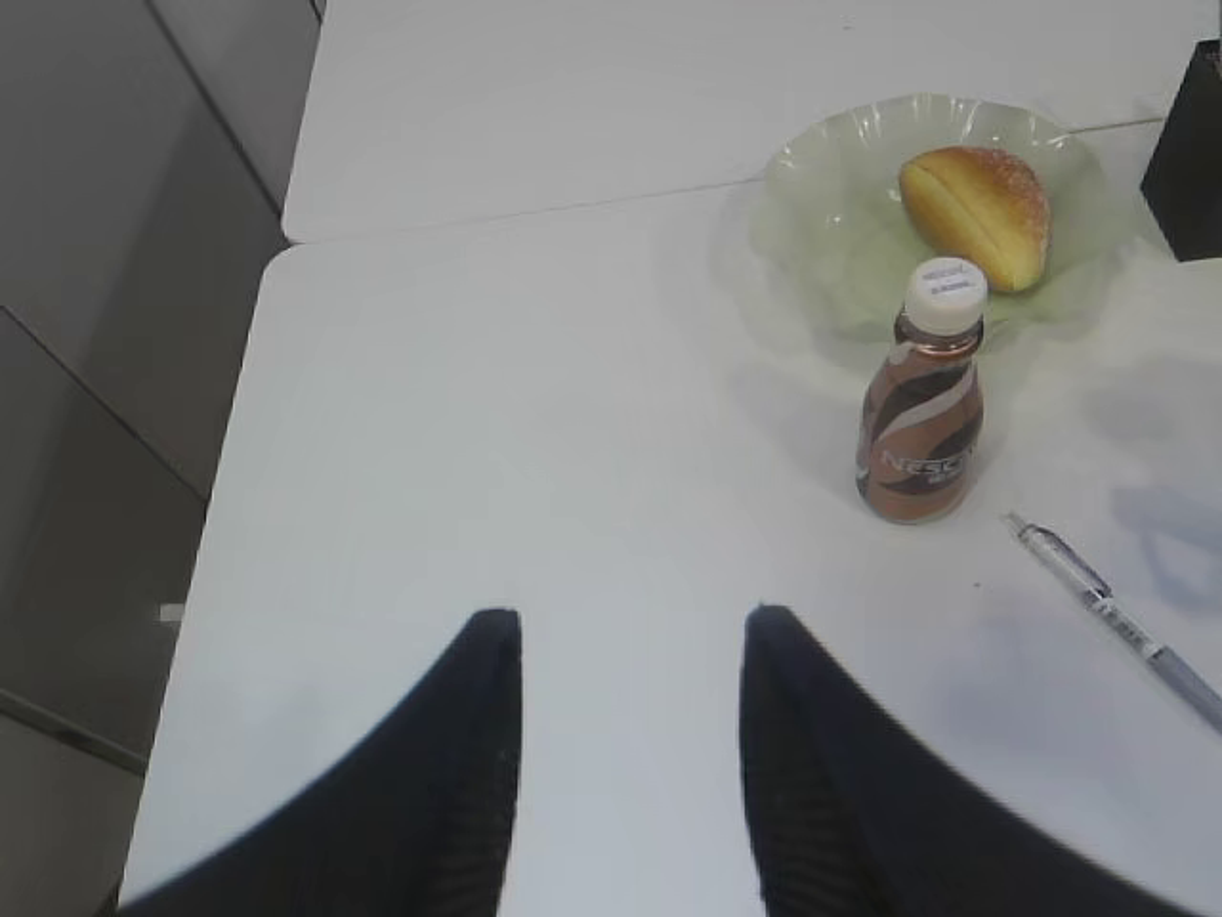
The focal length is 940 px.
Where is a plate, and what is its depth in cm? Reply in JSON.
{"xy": [812, 213], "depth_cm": 62.8}
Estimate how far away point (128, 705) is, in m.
1.146
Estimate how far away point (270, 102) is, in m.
1.320
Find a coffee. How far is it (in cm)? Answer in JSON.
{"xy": [921, 398], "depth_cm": 43.0}
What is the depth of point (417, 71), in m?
0.830
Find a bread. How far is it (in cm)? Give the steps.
Location: (976, 190)
Opposite edges: (909, 219), (1049, 219)
Span in the image = 1049 - 909 = 140 px
Real span ~ 8.3 cm
Depth = focal length * real span / span in the image = 940 * 8.3 / 140 = 55.7 cm
